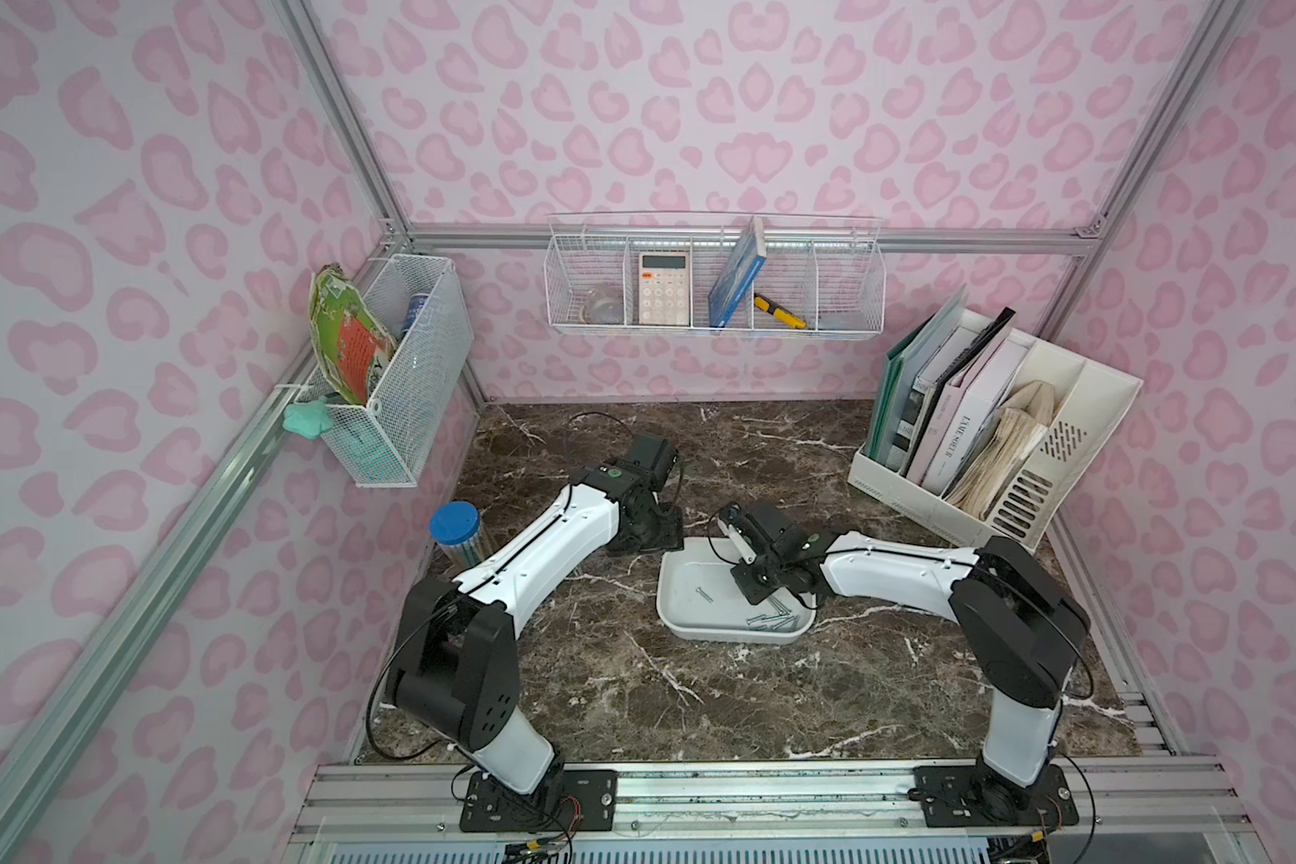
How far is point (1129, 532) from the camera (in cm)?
94.5
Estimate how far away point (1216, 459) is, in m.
0.780
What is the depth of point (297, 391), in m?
0.702
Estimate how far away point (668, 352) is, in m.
1.185
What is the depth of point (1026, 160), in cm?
89.3
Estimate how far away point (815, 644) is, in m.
0.888
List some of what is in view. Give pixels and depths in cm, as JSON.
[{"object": "white pink calculator", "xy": [663, 277], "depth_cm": 96.6}, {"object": "green folder", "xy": [903, 364], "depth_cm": 84.5}, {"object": "blue lid clear jar", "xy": [454, 525], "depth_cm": 79.4}, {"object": "beige paper bundle", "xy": [1021, 426], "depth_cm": 88.2}, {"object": "white file organizer rack", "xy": [1040, 455], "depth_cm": 106.2}, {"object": "green red snack bag", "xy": [349, 339], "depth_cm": 76.8}]
